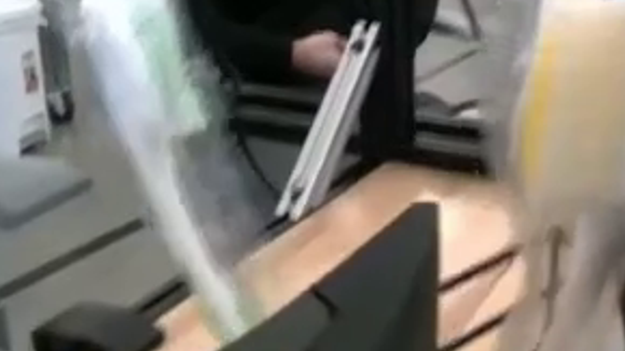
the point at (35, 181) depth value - 71.3 cm
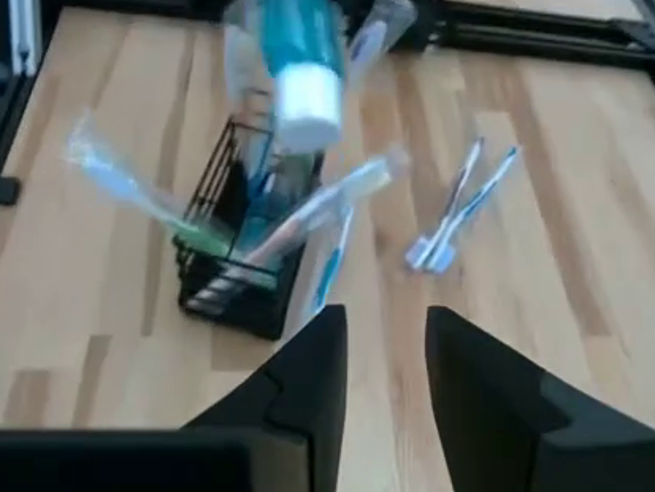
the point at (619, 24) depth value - 68.2 cm
